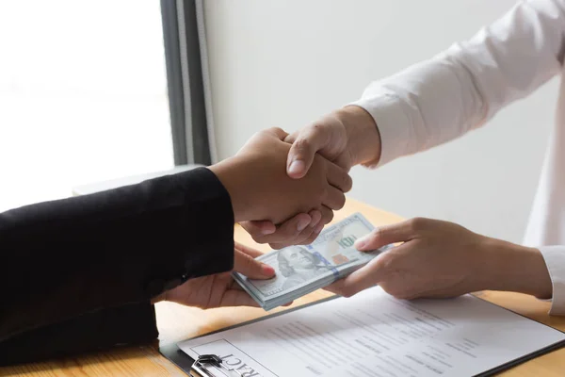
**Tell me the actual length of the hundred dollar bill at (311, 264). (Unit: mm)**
~139 mm

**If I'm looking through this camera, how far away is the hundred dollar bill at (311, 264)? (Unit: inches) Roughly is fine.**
~38 in

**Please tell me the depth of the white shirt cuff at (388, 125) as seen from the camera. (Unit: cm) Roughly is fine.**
~110 cm

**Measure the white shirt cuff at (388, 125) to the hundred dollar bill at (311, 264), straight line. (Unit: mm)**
~215 mm

